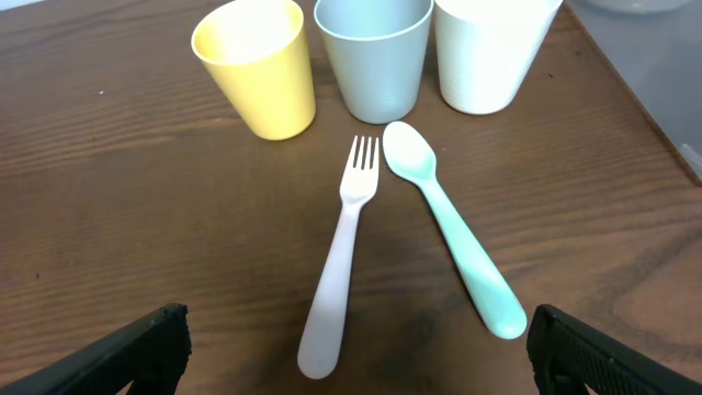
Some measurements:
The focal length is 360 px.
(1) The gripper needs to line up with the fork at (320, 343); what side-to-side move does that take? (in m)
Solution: 0.018 metres left, approximately.
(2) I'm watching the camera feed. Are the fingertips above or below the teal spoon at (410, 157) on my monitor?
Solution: The fingertips appear below the teal spoon at (410, 157) in the photo.
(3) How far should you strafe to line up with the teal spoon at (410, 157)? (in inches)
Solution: Roughly 1.6 inches right for the teal spoon at (410, 157).
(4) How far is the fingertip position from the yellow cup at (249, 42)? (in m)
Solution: Around 0.242 metres, I'd say.
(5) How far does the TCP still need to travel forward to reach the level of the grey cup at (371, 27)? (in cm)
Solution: Around 23.2 centimetres to go.
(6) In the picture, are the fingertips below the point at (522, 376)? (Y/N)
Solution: N.
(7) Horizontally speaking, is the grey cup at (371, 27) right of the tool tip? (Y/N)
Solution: Y
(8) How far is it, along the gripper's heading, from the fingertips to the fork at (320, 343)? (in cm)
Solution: The fork at (320, 343) is 6.9 centimetres ahead.
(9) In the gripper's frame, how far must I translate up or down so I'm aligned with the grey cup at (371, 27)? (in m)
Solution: The up/down move of the end effector in its own frame that lines it up with the grey cup at (371, 27) is 0.070 metres up.
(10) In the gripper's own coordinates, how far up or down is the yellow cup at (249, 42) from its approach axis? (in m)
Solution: In the tool frame, the vertical correction needed to align with the yellow cup at (249, 42) is 0.060 metres up.
